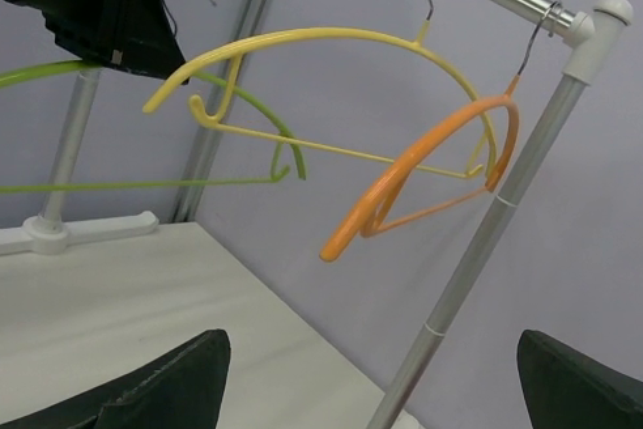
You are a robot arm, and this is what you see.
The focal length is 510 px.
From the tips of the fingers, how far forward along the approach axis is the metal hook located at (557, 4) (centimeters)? 34.1 centimeters
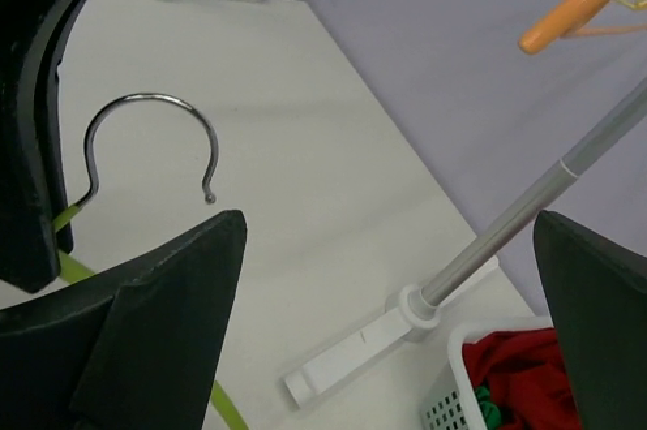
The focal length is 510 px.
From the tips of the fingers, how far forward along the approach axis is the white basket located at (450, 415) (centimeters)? 3.1 centimeters
